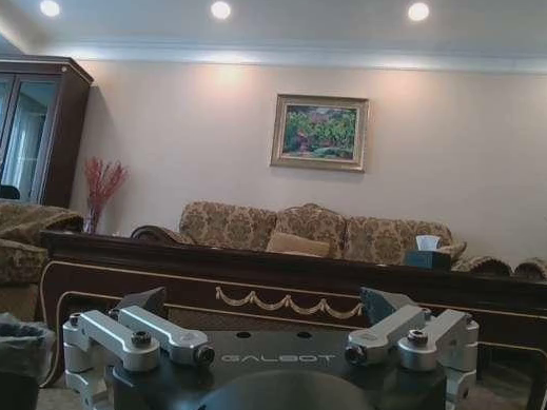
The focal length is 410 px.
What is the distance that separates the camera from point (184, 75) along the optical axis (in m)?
3.798

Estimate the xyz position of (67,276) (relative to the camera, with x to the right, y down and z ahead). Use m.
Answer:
(-0.692, 0.242, 1.340)

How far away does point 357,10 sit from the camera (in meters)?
3.244

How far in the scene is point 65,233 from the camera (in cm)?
130.6

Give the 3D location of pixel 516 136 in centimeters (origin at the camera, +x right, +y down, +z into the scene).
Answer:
(198.3, -56.1, 348.3)

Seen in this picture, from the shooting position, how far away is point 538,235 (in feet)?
10.914

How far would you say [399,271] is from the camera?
122.3cm

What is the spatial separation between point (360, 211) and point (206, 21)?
2.109 m

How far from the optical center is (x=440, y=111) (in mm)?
3567

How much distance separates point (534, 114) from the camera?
3.506 metres

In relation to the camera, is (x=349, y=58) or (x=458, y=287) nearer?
(x=458, y=287)

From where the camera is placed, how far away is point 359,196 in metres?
3.485

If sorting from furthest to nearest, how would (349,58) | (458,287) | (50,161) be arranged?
(349,58) → (50,161) → (458,287)

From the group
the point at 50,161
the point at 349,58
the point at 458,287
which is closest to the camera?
the point at 458,287

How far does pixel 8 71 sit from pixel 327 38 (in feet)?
9.318

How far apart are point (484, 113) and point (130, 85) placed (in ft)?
10.335

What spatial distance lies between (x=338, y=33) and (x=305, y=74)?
1.441ft

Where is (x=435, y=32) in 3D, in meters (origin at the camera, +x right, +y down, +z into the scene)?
(1.332, -1.426, 3.459)

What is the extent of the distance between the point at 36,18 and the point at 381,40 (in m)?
3.166

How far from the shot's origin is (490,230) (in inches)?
132.36

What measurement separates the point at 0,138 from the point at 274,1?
2577 mm
